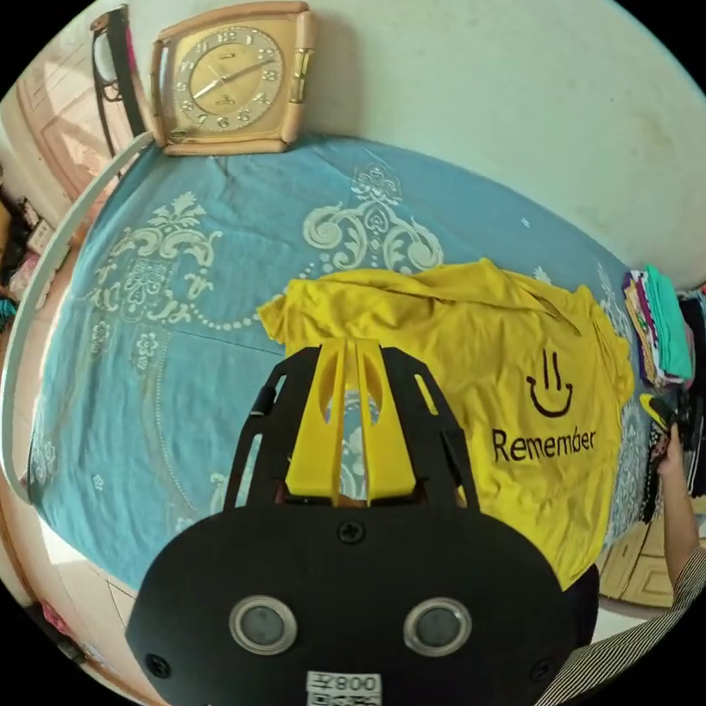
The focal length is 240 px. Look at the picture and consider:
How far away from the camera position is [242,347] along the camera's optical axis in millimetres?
317

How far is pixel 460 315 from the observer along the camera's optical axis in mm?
363

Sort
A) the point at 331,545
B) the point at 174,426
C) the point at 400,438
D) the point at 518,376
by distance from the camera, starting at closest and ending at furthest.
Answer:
the point at 331,545, the point at 400,438, the point at 174,426, the point at 518,376

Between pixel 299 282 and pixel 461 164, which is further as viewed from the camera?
pixel 461 164

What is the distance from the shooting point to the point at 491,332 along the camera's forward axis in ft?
1.19

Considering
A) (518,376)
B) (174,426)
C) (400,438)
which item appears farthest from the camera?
(518,376)

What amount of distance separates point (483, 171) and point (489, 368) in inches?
22.31

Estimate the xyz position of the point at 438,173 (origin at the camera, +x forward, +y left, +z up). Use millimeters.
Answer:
(474, -209, 438)

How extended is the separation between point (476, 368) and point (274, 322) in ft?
1.01

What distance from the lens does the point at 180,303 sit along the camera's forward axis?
0.32m

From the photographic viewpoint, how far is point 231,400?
29.7 cm

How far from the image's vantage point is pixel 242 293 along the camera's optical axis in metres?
0.34

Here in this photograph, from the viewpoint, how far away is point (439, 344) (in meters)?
0.35

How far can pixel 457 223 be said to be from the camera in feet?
1.42

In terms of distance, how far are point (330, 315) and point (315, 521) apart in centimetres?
28.7

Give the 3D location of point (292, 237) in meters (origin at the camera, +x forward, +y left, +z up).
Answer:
(0.372, 0.102, 0.192)

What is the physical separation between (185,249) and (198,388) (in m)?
0.25

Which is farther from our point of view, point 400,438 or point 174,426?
point 174,426

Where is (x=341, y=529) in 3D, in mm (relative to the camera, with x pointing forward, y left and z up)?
(49, 3, -42)

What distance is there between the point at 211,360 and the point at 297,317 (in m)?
0.14

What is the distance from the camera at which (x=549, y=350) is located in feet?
1.25

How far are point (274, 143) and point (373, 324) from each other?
1.548ft

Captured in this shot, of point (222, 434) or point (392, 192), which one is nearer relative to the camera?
point (222, 434)
